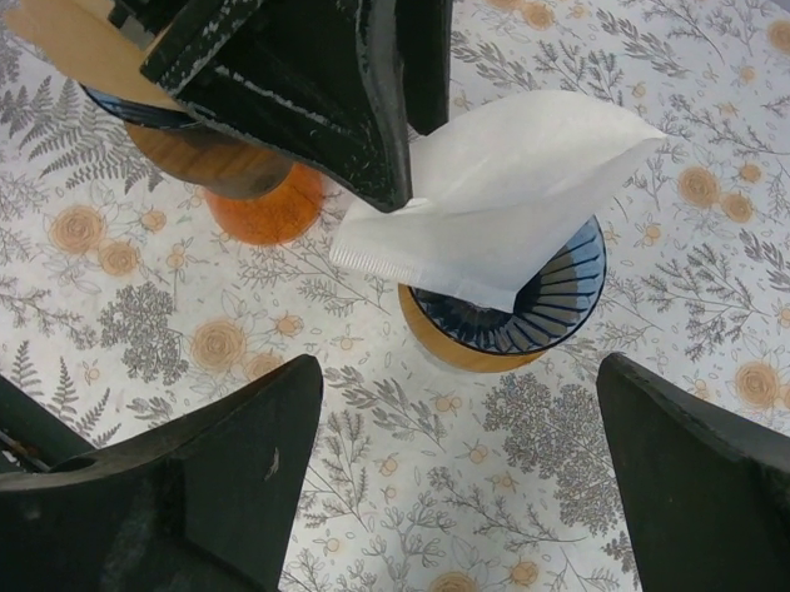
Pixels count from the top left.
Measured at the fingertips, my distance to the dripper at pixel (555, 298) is 13.8 cm.
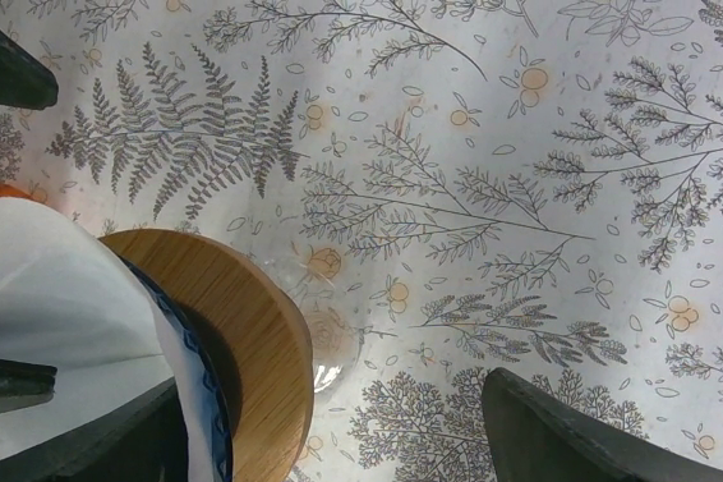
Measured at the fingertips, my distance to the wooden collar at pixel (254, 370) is 3.1 cm.
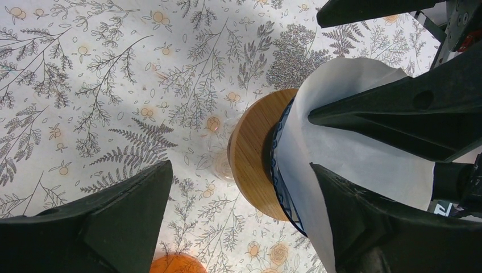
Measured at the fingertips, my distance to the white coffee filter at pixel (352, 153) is 7.2 cm.
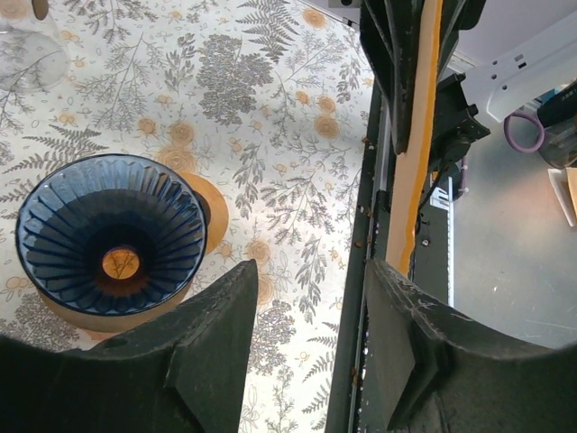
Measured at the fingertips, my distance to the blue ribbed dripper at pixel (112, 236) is 19.1 cm.
